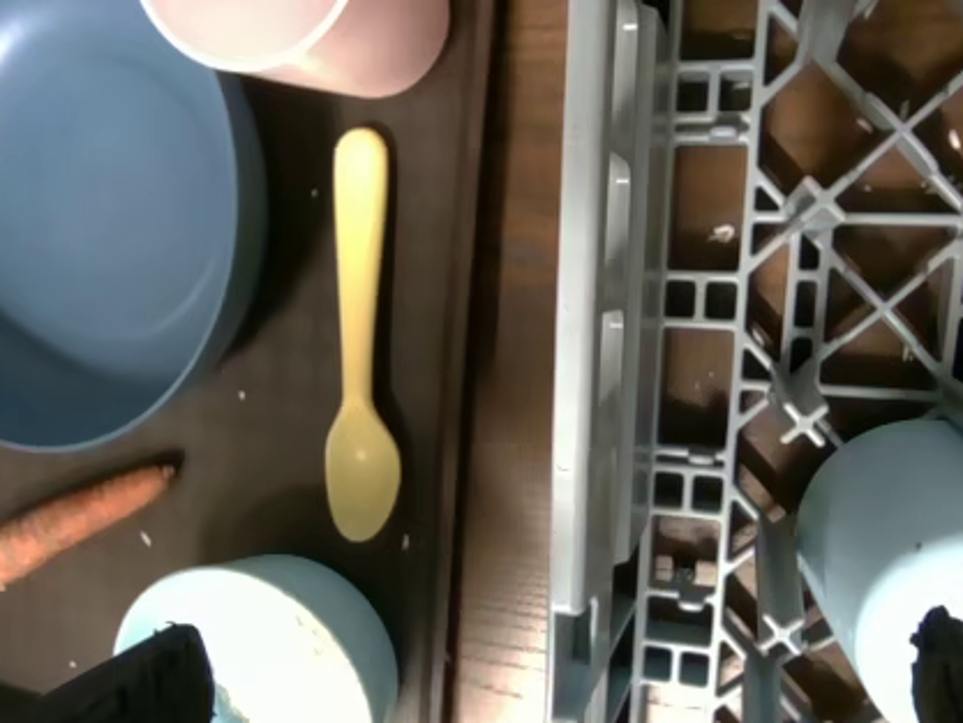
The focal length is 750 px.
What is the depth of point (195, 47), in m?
0.207
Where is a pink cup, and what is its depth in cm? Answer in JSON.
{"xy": [356, 47], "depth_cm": 22.0}
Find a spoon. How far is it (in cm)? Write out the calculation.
Position in the image: (361, 458)
Opposite edges: (363, 130), (363, 539)
Size in the image = 539 - 130 = 409 px
Physical size ~ 16.1 cm
Distance = focal length * physical size / size in the image = 750 * 16.1 / 409 = 29.5 cm
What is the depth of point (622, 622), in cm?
25.4
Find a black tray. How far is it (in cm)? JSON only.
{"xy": [243, 507], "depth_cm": 33.0}
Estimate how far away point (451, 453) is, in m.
0.297
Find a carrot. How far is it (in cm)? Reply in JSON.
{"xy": [33, 539], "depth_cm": 33.6}
